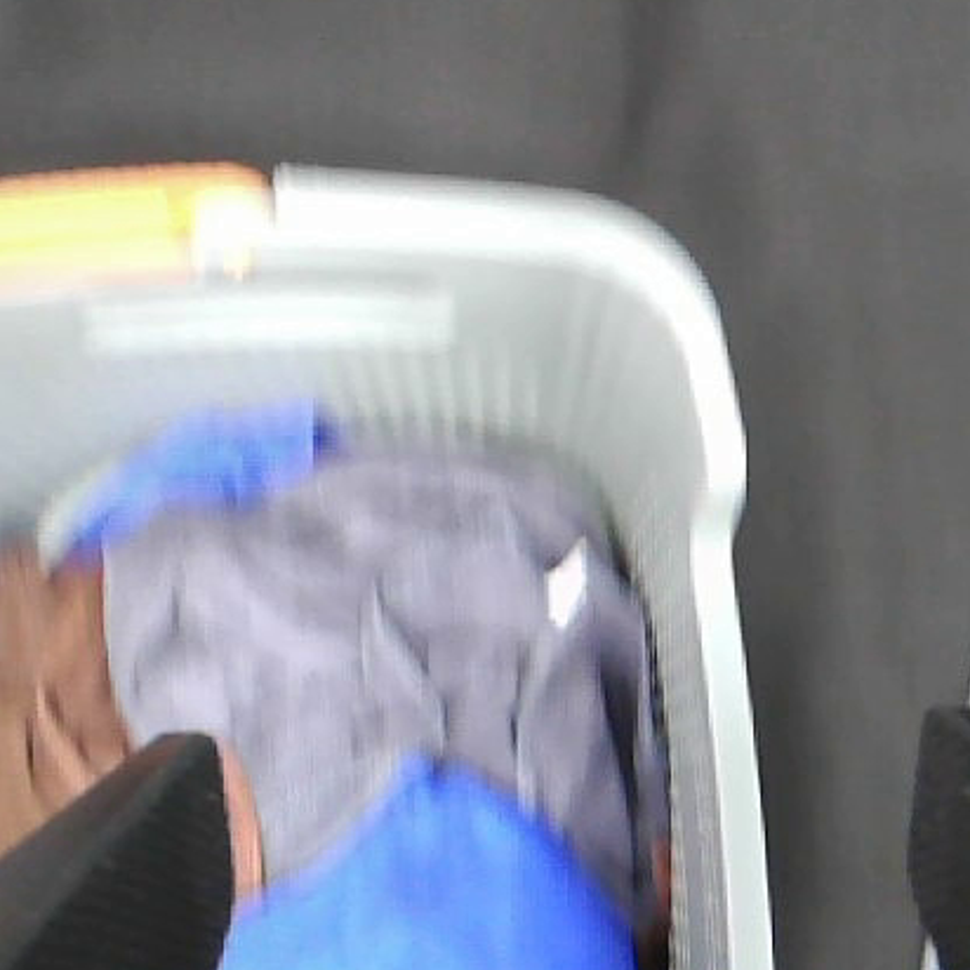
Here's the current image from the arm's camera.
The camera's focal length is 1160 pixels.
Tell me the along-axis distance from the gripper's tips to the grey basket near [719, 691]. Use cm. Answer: 17.3
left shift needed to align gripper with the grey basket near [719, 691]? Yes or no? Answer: no
